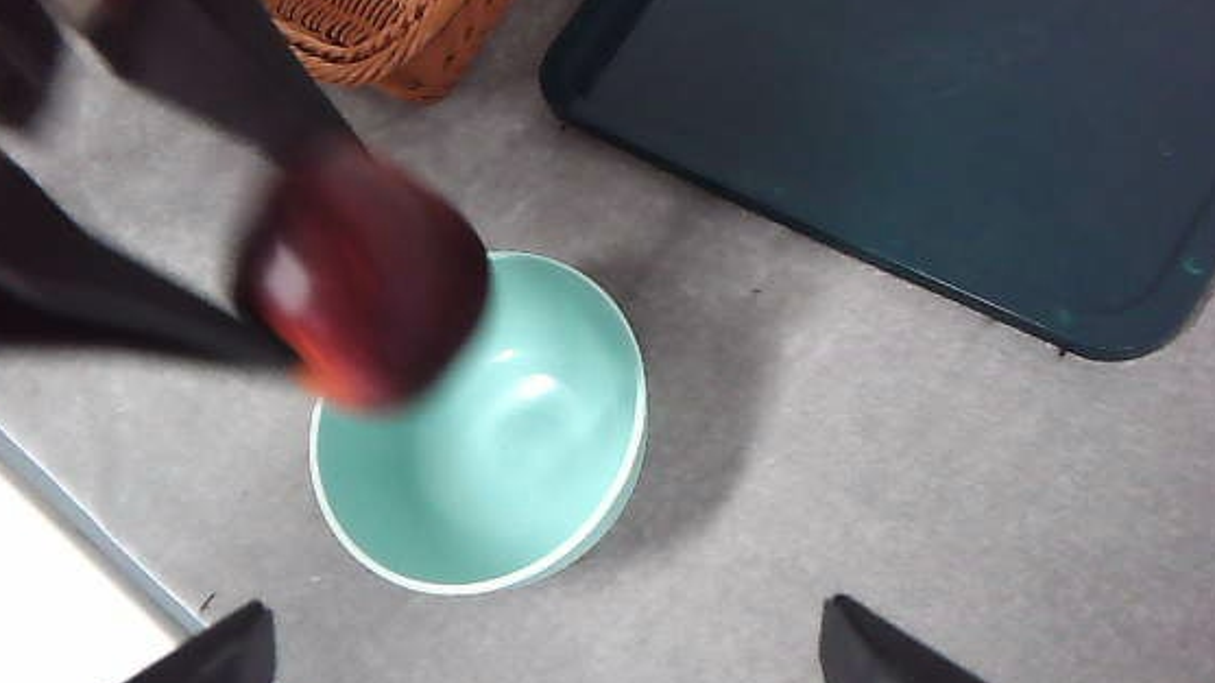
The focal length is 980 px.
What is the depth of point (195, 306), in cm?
19.1
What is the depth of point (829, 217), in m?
0.365
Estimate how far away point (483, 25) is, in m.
0.444
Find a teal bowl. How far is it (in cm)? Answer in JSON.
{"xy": [478, 489], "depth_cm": 36.9}
